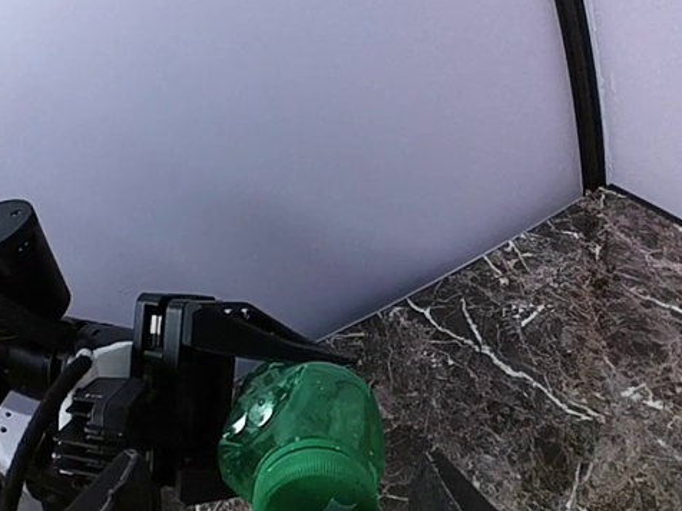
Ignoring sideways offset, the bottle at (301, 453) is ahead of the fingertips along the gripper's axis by 1.1 cm.
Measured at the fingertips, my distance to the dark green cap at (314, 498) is 1.1 cm.
